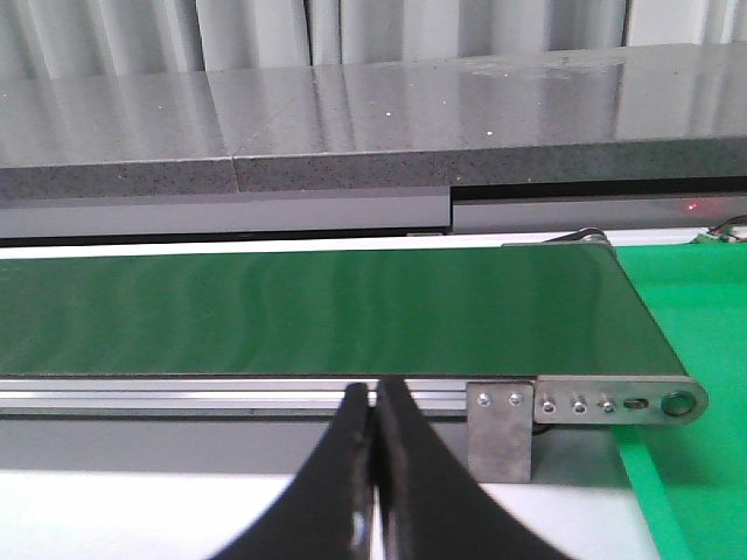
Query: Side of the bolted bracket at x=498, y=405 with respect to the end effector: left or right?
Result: Right.
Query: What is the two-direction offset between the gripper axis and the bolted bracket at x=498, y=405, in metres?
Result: Right 0.062 m; down 0.101 m.
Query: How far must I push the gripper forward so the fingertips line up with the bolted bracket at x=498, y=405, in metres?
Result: 0.156 m.
